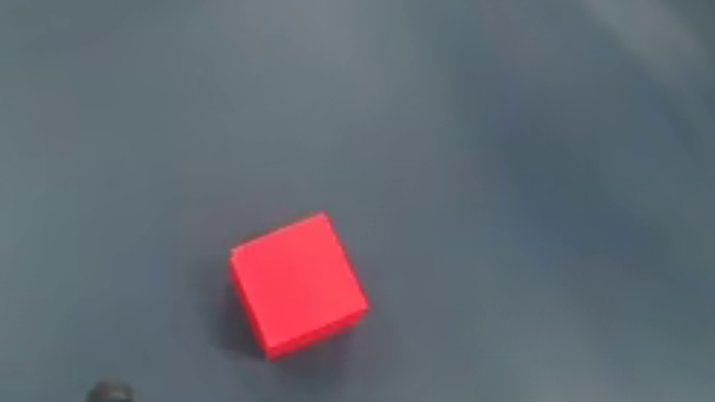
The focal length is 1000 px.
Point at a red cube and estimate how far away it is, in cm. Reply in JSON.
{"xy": [293, 284], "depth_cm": 20.1}
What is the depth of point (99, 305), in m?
0.22
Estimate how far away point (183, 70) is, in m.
0.24
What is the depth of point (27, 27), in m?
0.25
